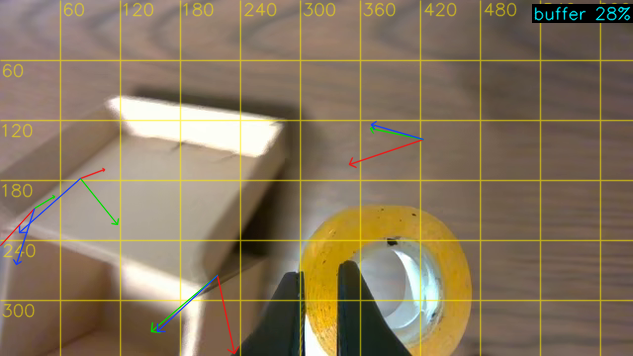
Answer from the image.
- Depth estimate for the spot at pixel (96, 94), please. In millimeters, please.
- Maybe 366 millimetres.
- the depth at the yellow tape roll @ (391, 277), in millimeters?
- Roughly 265 millimetres from the viewpoint.
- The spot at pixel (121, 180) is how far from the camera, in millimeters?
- The depth is 292 millimetres.
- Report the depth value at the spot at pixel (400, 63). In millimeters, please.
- The spot at pixel (400, 63) sits about 268 millimetres away.
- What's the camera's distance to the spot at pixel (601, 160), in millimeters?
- Somewhere near 228 millimetres.
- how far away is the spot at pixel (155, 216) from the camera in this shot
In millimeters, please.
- The spot at pixel (155, 216) sits about 257 millimetres away.
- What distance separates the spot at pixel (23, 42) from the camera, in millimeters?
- Approximately 400 millimetres.
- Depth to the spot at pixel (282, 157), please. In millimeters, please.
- Maybe 288 millimetres.
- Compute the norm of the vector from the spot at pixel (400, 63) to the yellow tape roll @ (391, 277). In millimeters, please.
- Just about 178 millimetres.
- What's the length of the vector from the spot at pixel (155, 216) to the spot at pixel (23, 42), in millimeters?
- My estimate is 342 millimetres.
